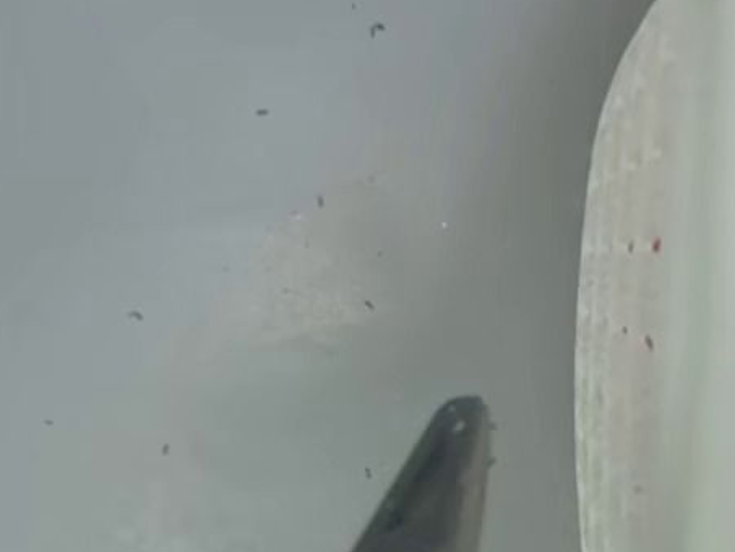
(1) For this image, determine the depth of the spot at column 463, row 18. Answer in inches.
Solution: 8.7 inches.
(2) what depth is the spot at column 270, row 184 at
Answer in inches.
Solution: Estimated at 8.9 inches.
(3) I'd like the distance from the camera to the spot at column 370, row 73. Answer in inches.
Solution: The spot at column 370, row 73 sits about 8.8 inches away.
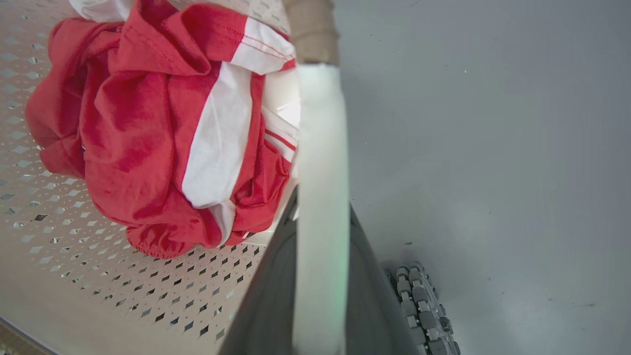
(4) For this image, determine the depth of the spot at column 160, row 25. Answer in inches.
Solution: 7.1 inches.
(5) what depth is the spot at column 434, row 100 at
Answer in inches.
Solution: Estimated at 15.7 inches.
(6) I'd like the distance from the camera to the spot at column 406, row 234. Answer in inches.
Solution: The spot at column 406, row 234 sits about 18.7 inches away.
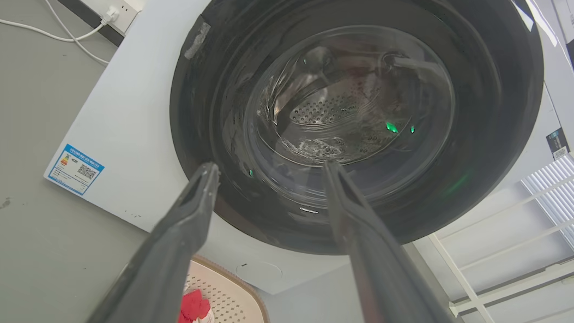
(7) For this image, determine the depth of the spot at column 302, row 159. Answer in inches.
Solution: 19.9 inches.
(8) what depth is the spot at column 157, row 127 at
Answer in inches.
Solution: Estimated at 16.1 inches.
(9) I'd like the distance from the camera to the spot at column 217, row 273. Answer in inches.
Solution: The spot at column 217, row 273 sits about 20.5 inches away.
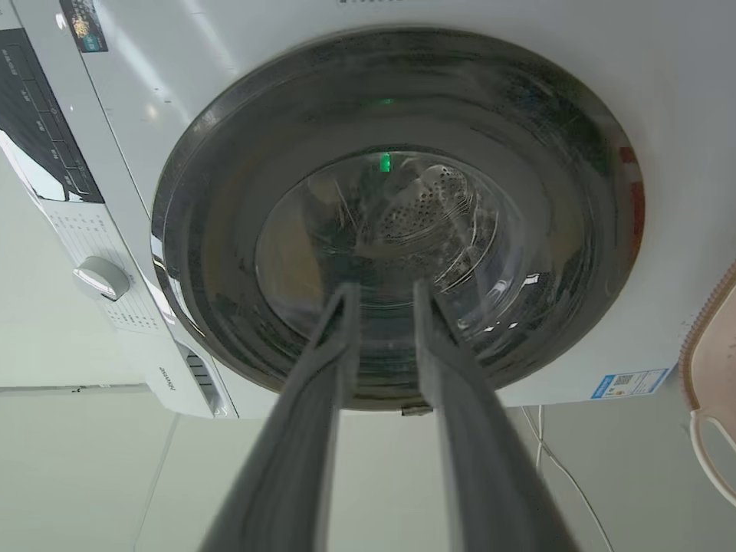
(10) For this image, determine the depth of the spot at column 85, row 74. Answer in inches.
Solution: 12.5 inches.
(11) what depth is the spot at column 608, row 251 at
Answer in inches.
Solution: Estimated at 14.8 inches.
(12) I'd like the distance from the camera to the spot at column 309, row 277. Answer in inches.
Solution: The spot at column 309, row 277 sits about 18.2 inches away.
